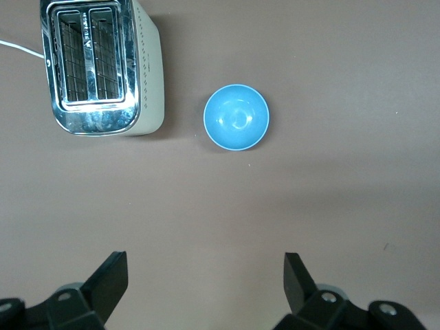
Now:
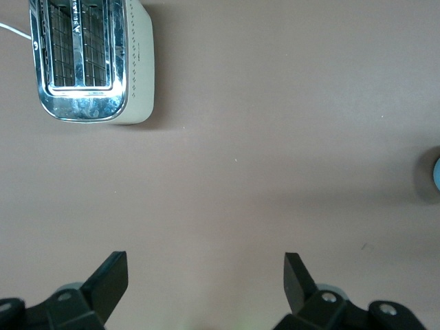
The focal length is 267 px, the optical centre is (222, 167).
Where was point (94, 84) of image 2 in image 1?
[106, 97]
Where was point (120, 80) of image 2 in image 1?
[132, 91]
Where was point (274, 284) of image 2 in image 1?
hidden
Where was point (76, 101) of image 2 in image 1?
[90, 115]
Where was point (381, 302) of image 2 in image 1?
on the gripper
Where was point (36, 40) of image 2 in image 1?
[48, 58]
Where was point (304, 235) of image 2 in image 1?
[323, 238]
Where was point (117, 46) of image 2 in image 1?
[128, 58]
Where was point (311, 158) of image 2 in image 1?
[326, 159]
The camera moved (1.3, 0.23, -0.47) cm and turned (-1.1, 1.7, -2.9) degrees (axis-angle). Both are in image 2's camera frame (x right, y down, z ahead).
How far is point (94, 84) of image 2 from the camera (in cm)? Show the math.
Same point in image 1: (106, 97)
Lens distortion: small
With the camera's turn undone = (106, 97) rotated by (1.1, -1.7, 2.9) degrees = (100, 84)
Shift in x = 100 − 94 = 6 px, too small to triangulate
Depth ≈ 43.7 cm
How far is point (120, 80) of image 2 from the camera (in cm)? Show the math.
Same point in image 1: (132, 91)
Lens distortion: small
With the camera's turn undone = (132, 91) rotated by (1.1, -1.7, 2.9) degrees = (127, 80)
Shift in x = 127 − 120 = 7 px, too small to triangulate
Depth ≈ 42.2 cm
